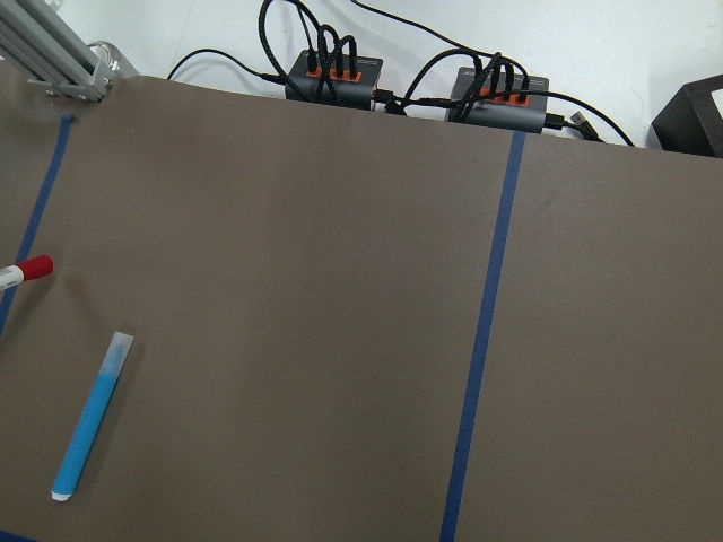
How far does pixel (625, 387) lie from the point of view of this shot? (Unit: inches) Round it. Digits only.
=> 15
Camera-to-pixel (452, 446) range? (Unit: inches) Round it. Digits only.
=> 15
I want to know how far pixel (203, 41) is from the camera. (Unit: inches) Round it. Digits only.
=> 24
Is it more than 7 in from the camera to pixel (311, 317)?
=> Yes
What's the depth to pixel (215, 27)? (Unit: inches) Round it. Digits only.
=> 24
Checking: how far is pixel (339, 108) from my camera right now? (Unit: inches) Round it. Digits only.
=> 18
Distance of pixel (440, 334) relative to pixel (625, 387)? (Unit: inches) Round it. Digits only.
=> 5
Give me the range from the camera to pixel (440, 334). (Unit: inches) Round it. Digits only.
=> 16
